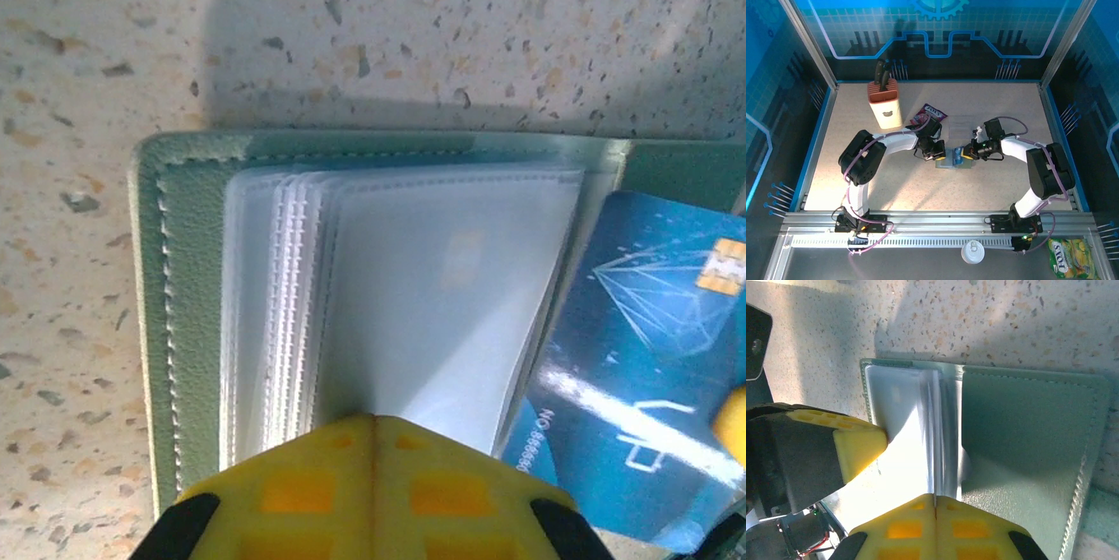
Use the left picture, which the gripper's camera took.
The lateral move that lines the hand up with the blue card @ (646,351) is 6.1 cm right.
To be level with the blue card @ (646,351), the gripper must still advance 2.3 cm.
